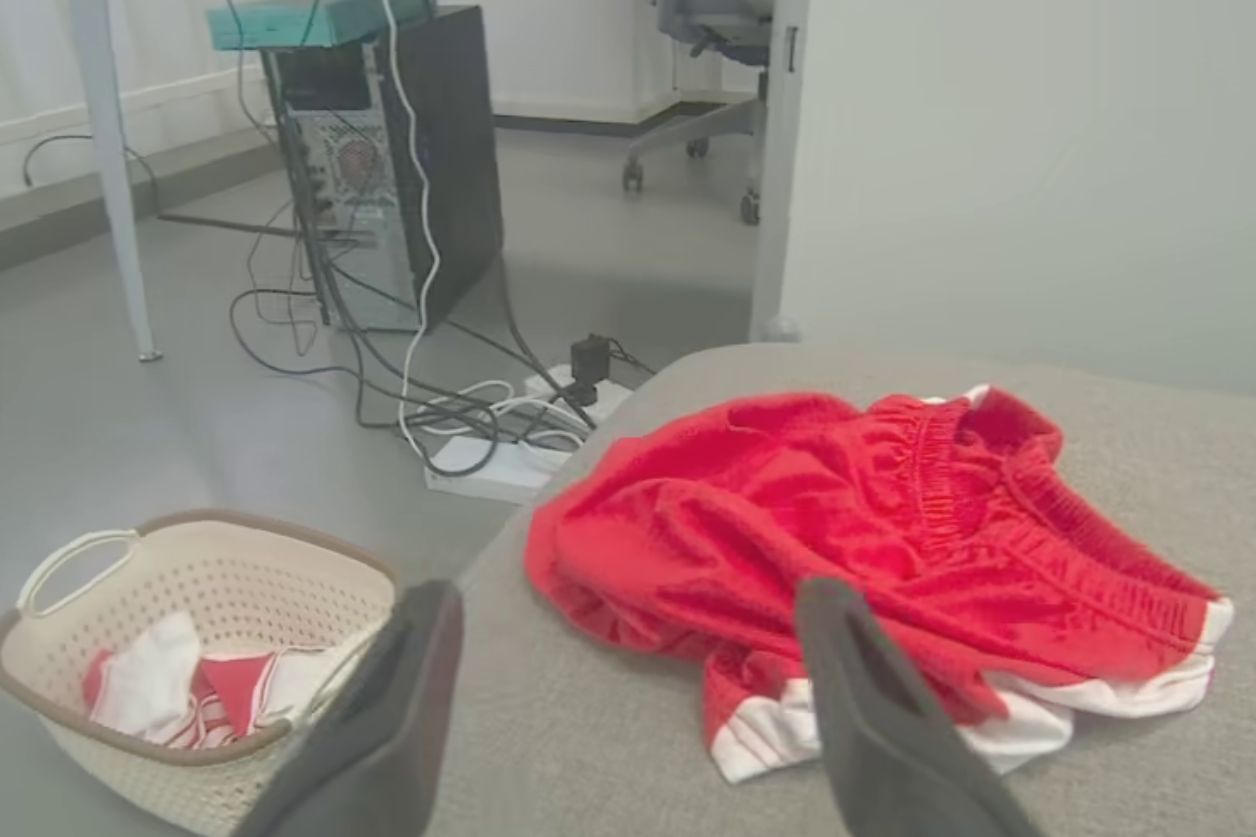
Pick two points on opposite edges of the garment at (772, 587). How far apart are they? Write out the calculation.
Real size ≈ 22.7 cm
Opposite edges: (546, 596), (1183, 571)
Size in pixels = sqrt((1183 - 546)^2 + (596 - 571)^2) = 637 px
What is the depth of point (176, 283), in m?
1.696
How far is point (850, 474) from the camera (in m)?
0.338
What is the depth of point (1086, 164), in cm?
67.9
